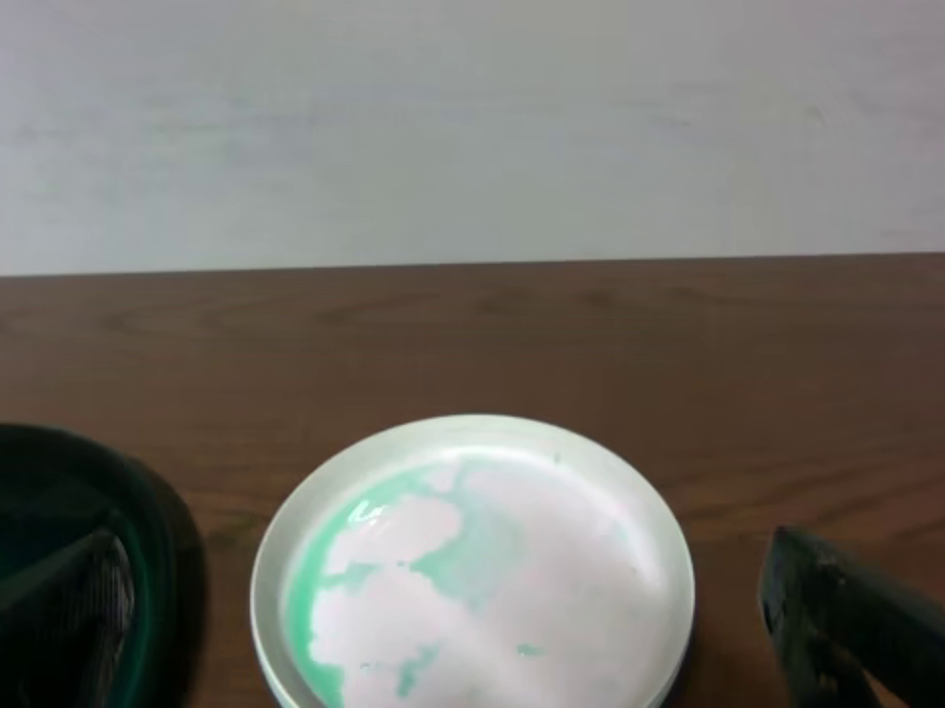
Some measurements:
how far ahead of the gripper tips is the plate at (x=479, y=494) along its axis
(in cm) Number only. 19.8
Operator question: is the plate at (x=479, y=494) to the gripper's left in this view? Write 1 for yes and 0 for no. 0
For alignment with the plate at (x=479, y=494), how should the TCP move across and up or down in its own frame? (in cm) 2.2 to the right, 13.3 down
